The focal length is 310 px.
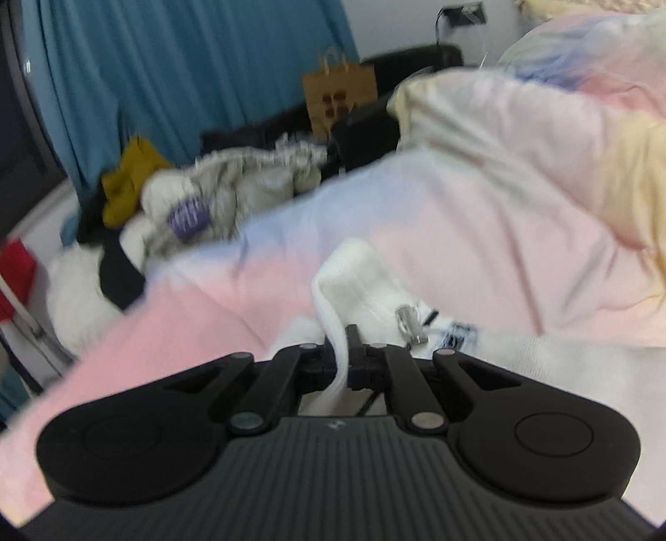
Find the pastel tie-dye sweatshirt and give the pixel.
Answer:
(479, 217)

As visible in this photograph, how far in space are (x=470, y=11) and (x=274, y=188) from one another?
104.9 cm

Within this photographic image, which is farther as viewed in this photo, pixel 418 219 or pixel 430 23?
pixel 430 23

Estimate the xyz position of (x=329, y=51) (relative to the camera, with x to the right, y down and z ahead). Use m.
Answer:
(-0.056, -1.146, 1.413)

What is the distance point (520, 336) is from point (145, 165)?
99.2cm

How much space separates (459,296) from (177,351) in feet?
0.682

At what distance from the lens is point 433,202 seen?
10.13 inches

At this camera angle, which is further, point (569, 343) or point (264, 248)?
point (264, 248)

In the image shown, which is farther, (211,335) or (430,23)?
(430,23)

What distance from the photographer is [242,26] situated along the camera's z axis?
107.7 cm

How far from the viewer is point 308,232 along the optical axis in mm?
270

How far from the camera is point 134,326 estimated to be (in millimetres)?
238

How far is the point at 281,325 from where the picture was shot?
0.696ft

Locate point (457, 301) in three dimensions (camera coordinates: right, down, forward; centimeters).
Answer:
(7.5, 2.5, 18.5)

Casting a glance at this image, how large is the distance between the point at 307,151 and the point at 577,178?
97.7 centimetres

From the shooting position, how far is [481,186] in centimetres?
27.1

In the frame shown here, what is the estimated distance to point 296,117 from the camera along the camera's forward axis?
1340 millimetres

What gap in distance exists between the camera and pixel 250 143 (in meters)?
1.066
